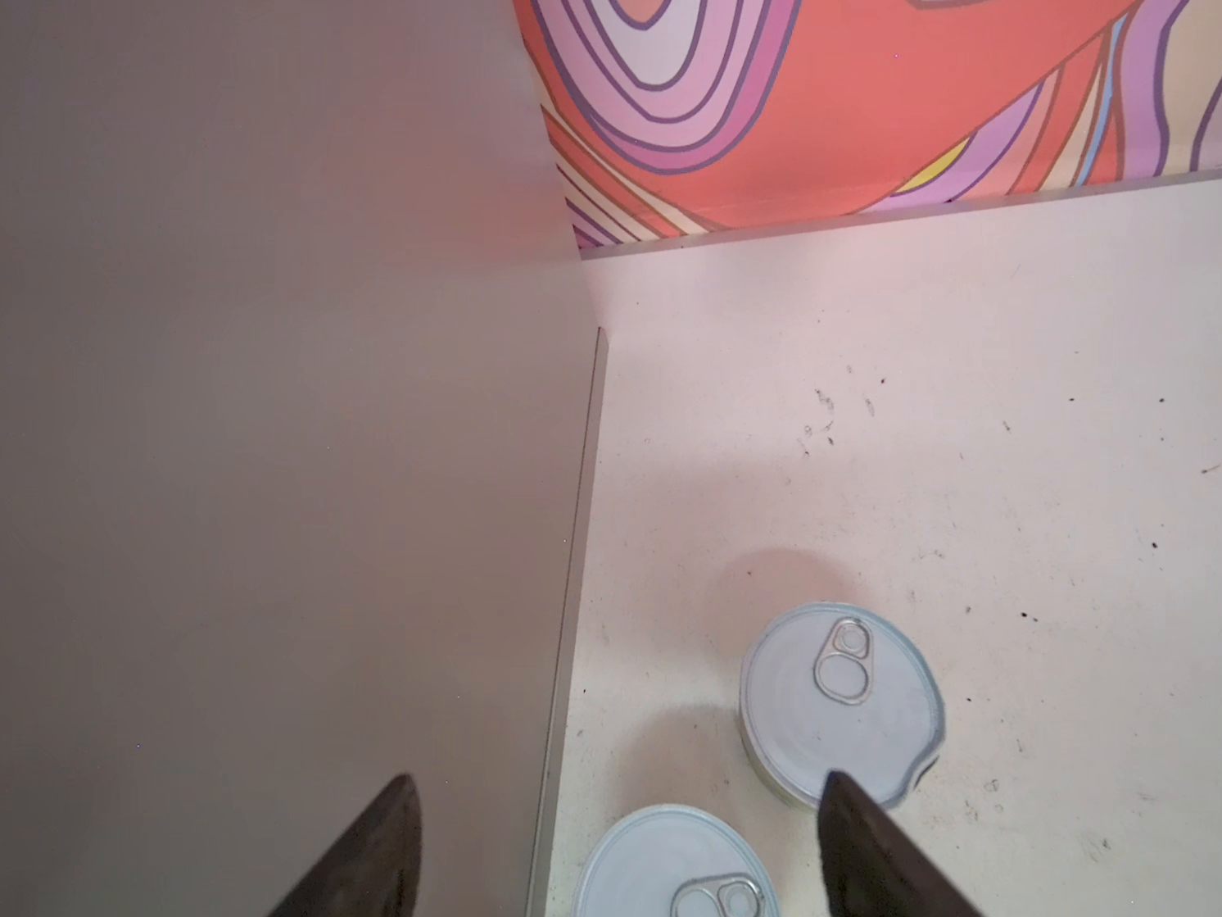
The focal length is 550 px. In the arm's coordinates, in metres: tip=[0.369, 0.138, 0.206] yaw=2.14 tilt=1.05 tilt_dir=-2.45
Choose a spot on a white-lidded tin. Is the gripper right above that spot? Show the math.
White-lidded tin: at (676, 903)
Spot straight below the gripper: (679, 837)
Error right in the image ≈ -0.002 m
Error up in the image ≈ -0.019 m
Image right, in the arm's axes = (cos(yaw), sin(yaw)) = (cos(2.14), sin(2.14)) = (-0.539, 0.842)
Image up, in the arm's axes = (-sin(yaw), cos(yaw)) = (-0.842, -0.539)
Move = error right × image right + error up × image up = -0.002 × (-0.539, 0.842) + (-0.019) × (-0.842, -0.539) = (0.017, 0.009) m
New position = tip + move = (0.369, 0.138) + (0.017, 0.009) = (0.386, 0.147) m
Length of the move = √(0.017² + 0.009²) = 0.019 m
Lined up (within 0.02 m)? 0.019 < 0.02, so yes
